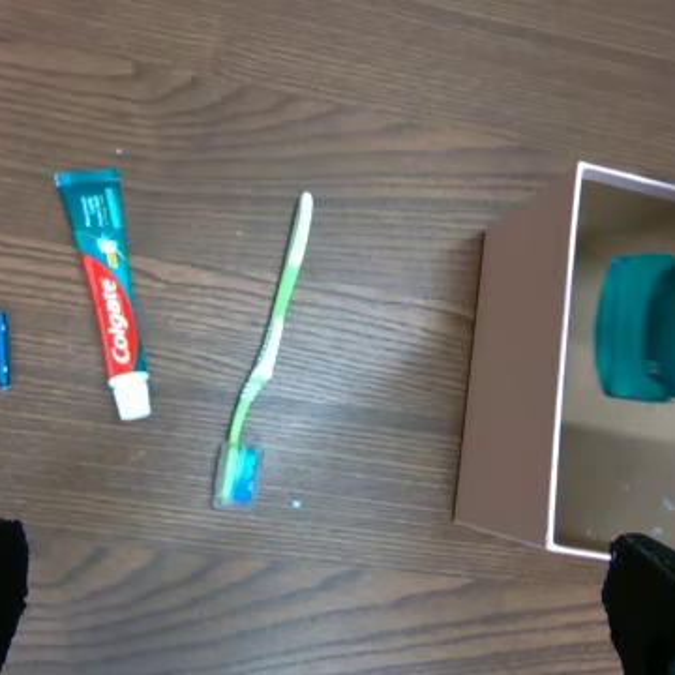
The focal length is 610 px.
If the gripper is at the image centre, which way, left or right, must it move in the image to reach the toothpaste tube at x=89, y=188?
left
Suppose a check flags an error unless the toothpaste tube sits left of the gripper from the camera's view. Would the check pass?
yes
